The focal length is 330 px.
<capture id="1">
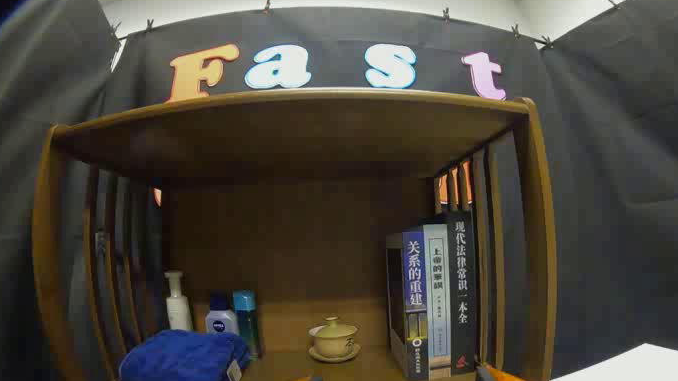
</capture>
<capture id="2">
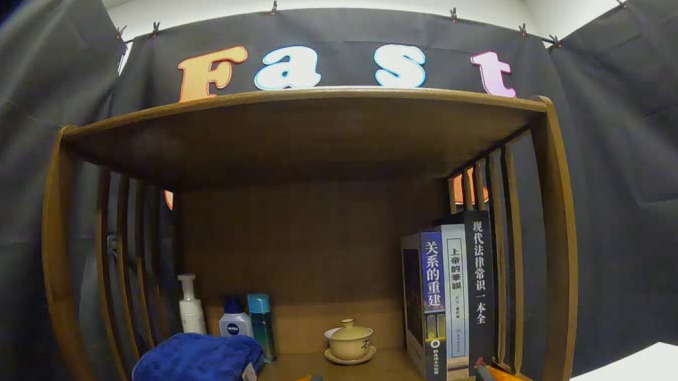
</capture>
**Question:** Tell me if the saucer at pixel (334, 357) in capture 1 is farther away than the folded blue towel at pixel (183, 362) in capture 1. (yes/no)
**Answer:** Yes

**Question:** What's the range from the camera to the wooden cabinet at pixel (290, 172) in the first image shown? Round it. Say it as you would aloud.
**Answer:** Twenty-three inches

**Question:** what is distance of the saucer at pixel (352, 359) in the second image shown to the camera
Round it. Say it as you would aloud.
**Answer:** Eighteen inches

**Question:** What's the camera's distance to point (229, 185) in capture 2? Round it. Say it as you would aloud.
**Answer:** Twenty-five inches

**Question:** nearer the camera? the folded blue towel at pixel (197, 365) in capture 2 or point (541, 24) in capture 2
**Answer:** The folded blue towel at pixel (197, 365) in capture 2

